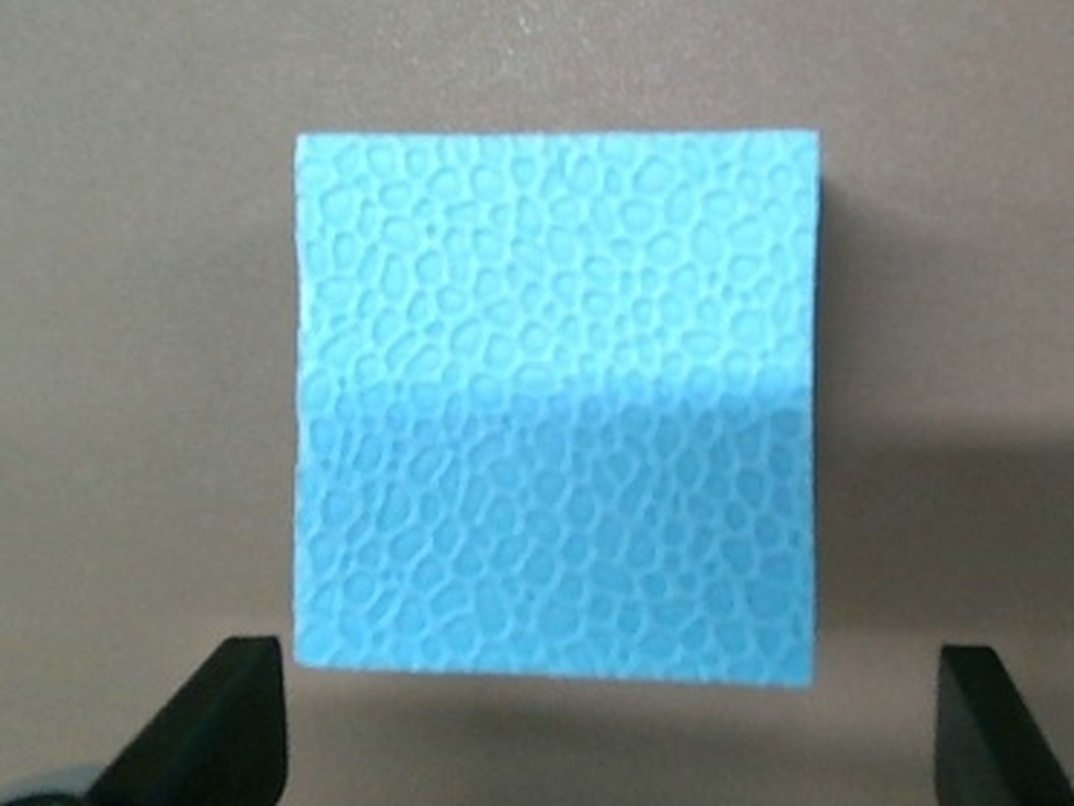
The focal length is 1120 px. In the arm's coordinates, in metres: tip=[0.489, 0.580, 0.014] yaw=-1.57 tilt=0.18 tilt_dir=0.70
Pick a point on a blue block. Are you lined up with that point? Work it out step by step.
Blue block: pixel (561, 403)
Going straight down, the gripper lands at: (640, 629)
Gap right in the image ≈ 0.001 m
Gap up in the image ≈ 0.044 m
Image right, in the arm's axes = (cos(yaw), sin(yaw)) = (cos(-1.57), sin(-1.57)) = (0.001, -1.000)
Image up, in the arm's axes = (-sin(yaw), cos(yaw)) = (1.000, 0.001)
Move = gap right · image right + gap up · image up = 0.001 · (0.001, -1.000) + 0.044 · (1.000, 0.001) = (0.044, -0.001) m
Target = tip + move = (0.489, 0.580) + (0.044, -0.001) = (0.533, 0.579) m
Distance to move = √(0.044² + (-0.001)²) = 0.044 m
Lined up (within 0.02 m)? 0.044 ≥ 0.02, so no
